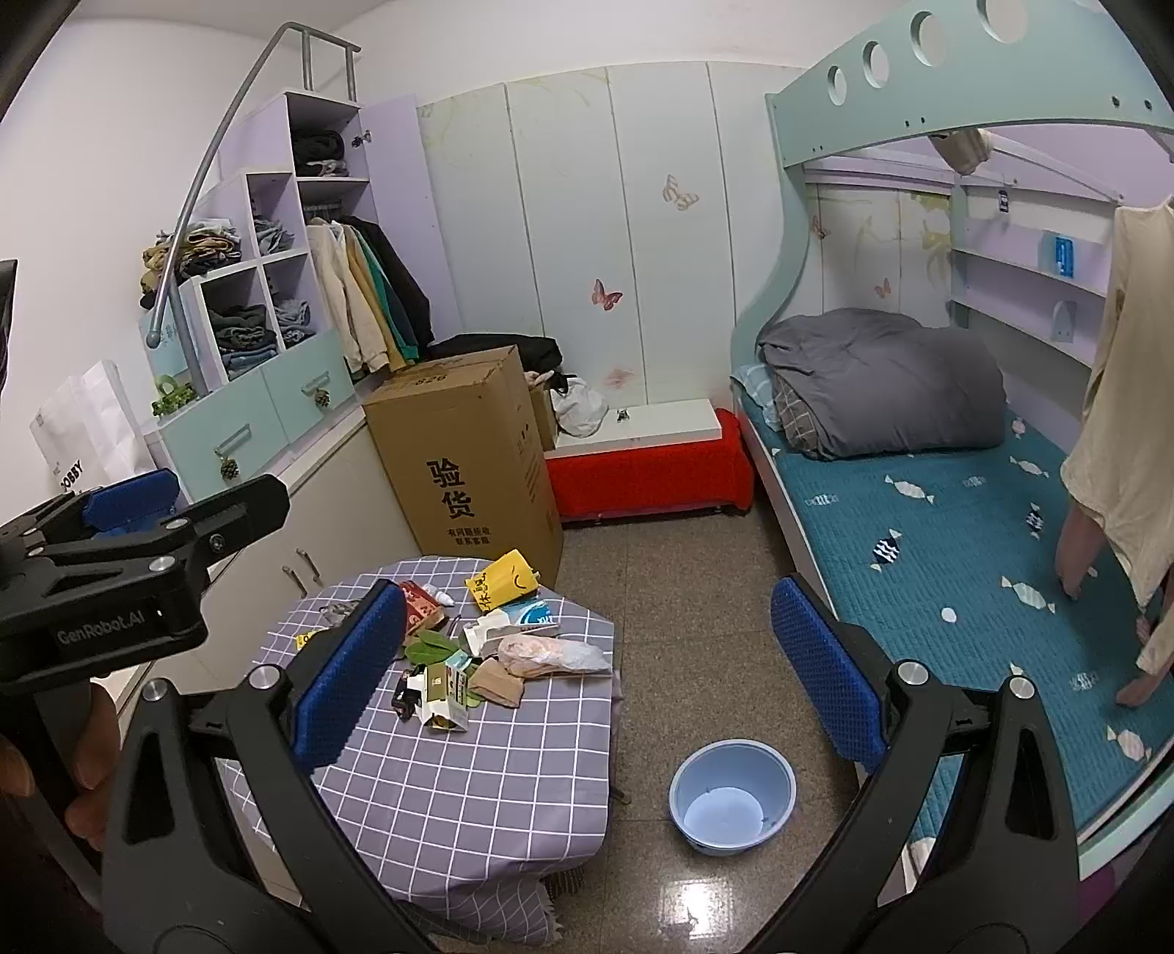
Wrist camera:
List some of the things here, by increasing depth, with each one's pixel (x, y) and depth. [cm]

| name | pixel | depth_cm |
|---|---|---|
| brown paper packet | [491, 682] | 47.5 |
| white plastic bag | [523, 655] | 47.8 |
| yellow snack bag | [509, 578] | 60.4 |
| light blue plastic basin | [728, 798] | 79.9 |
| gray quilt | [866, 381] | 118.3 |
| large cardboard box | [456, 439] | 128.5 |
| beige jacket | [361, 337] | 132.7 |
| black jacket | [416, 304] | 159.5 |
| red cloth | [717, 472] | 168.0 |
| white plastic bag | [580, 412] | 174.7 |

